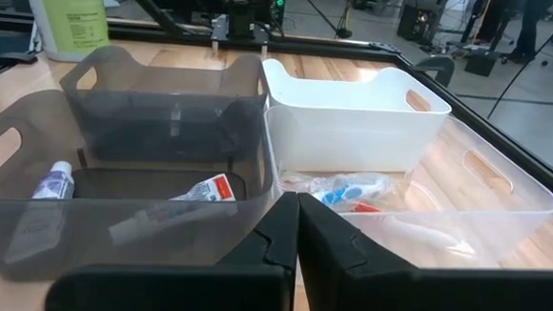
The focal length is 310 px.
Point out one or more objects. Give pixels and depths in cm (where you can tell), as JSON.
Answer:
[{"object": "clear tray", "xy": [503, 192]}, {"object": "white tray", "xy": [352, 120], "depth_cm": 30.4}]

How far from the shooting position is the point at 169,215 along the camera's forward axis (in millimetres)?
182

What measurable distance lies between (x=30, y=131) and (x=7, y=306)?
134 mm

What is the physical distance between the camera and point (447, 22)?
478.0cm

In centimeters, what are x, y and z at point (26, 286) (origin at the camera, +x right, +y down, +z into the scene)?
(-17.1, 9.0, 20.7)

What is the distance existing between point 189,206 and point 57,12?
498 millimetres

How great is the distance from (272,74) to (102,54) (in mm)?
207

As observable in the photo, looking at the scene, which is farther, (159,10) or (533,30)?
(533,30)

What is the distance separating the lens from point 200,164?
0.328 m

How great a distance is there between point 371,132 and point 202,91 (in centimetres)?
23.3

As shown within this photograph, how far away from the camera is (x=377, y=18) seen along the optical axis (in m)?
5.546

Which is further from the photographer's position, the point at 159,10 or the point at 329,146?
the point at 159,10

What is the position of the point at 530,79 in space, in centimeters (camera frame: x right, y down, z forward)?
(343.8, -102.6, 416.9)

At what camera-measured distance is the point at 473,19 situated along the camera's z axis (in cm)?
430.2

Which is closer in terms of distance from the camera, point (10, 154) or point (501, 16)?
point (10, 154)

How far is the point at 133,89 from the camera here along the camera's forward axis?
41.0 cm

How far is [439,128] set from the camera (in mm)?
328

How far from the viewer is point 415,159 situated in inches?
13.93
